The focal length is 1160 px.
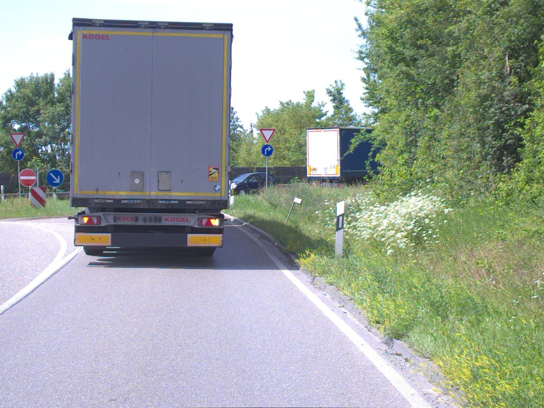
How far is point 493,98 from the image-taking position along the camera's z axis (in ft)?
75.9

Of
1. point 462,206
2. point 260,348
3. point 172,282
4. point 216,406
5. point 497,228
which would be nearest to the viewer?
point 216,406

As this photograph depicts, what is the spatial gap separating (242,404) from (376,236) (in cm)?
1642

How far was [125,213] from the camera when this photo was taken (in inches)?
824

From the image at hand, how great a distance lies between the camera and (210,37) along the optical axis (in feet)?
60.5

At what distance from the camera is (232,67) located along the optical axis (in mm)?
18090

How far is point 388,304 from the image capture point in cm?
1137

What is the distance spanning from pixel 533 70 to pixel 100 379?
15953 millimetres

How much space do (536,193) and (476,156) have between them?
197 inches

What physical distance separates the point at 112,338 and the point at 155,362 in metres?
1.47

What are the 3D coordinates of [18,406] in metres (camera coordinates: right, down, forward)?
(-1.68, 1.33, 7.69)

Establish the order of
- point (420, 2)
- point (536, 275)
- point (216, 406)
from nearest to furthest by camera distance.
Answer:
point (216, 406)
point (536, 275)
point (420, 2)

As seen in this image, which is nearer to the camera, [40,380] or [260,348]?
[40,380]

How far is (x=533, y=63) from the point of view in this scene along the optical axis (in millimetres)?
22842

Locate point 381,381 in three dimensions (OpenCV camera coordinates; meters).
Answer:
(0.83, 1.33, 8.78)

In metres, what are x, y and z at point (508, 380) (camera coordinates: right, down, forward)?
(1.57, 1.17, 7.75)

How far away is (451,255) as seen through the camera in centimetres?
2018

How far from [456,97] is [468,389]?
2311 cm

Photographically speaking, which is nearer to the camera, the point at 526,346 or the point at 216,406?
the point at 216,406

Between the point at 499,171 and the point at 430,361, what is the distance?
1375cm

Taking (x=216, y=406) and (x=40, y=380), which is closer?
(x=216, y=406)

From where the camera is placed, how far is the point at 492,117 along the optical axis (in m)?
23.0

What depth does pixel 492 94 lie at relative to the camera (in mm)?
22602
